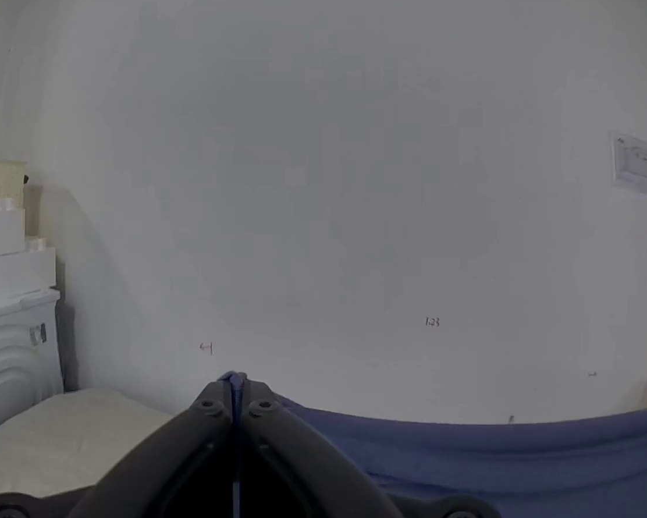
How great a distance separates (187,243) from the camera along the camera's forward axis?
3.082ft

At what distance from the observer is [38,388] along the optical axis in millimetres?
814

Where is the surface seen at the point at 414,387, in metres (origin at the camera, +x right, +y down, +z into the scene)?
(0.271, 0.358, 0.885)

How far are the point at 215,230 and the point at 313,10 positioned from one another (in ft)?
2.418

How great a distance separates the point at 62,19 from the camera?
91.6 cm

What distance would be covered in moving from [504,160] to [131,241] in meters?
1.165

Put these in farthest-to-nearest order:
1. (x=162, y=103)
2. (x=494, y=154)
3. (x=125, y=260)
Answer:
1. (x=125, y=260)
2. (x=162, y=103)
3. (x=494, y=154)

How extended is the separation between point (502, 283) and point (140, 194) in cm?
112.3

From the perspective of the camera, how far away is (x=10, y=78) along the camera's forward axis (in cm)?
99.2

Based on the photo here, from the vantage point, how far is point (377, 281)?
87.5 cm

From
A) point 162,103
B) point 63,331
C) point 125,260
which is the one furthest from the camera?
point 63,331

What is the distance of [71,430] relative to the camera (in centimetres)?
68.4

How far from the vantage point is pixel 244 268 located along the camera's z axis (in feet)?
3.024

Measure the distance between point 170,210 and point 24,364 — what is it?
762 mm

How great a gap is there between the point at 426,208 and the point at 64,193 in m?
1.296

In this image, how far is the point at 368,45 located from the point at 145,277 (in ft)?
3.281

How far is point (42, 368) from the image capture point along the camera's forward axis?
83.6 centimetres

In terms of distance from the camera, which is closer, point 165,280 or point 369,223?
point 369,223

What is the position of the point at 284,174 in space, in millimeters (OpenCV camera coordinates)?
(-102, -231, 878)

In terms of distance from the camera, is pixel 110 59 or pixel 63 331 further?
pixel 63 331

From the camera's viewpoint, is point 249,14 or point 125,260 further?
point 125,260

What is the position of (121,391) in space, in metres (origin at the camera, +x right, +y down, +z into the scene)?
(-0.750, 0.540, 1.045)

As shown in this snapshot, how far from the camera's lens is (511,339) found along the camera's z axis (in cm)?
83.6
